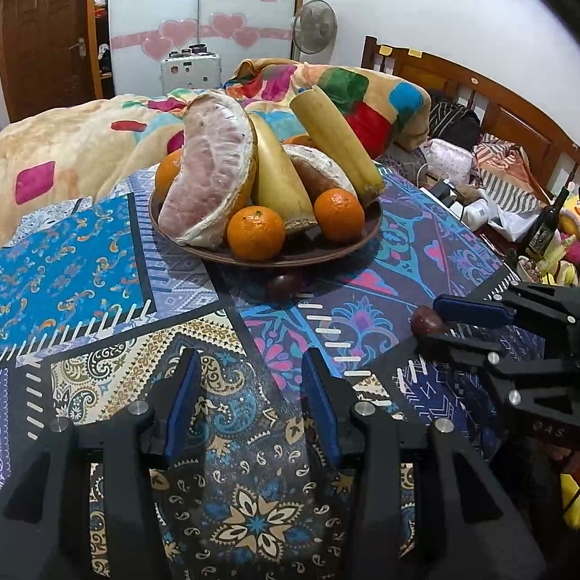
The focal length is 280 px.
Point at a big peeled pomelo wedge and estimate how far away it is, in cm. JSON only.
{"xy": [210, 187], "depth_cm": 15.6}
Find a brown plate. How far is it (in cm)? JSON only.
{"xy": [308, 247], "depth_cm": 18.2}
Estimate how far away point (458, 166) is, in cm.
67.9
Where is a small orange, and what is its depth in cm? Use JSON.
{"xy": [255, 229], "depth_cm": 14.8}
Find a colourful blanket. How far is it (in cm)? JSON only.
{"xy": [53, 156], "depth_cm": 38.9}
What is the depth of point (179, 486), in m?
0.096
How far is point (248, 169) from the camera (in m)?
0.156
